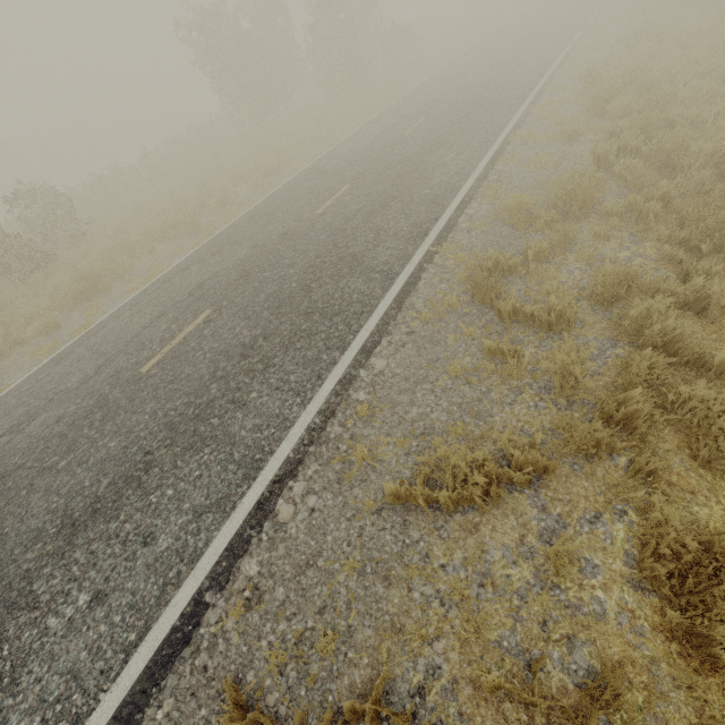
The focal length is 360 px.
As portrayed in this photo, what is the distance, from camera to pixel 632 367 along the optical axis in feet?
12.3

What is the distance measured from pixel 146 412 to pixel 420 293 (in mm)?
4771

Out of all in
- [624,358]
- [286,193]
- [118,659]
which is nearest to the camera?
[118,659]

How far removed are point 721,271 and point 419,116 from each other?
503 inches

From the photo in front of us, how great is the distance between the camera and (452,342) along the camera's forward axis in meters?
5.12

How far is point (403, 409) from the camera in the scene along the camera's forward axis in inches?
181

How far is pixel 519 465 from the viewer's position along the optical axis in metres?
3.54

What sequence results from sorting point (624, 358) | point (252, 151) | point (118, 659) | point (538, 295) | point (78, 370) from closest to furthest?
point (118, 659) → point (624, 358) → point (538, 295) → point (78, 370) → point (252, 151)

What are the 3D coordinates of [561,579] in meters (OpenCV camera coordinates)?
(1.61, 1.76, 2.94)

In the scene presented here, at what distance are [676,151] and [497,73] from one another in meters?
12.3

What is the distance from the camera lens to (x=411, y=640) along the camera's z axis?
283cm

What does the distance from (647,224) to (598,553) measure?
5.38 metres

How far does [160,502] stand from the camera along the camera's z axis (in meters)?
4.34

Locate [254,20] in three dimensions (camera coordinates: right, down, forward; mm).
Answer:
(-6650, -20993, 22281)

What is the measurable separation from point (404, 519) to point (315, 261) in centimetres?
567

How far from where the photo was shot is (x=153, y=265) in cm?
1082

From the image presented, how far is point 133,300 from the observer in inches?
361

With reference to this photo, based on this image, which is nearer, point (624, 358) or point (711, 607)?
point (711, 607)

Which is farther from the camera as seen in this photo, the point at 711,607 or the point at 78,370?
the point at 78,370

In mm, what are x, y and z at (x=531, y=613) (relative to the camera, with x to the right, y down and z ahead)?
(1326, 1964, 2838)

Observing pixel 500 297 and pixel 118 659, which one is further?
pixel 500 297

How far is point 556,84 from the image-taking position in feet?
40.3
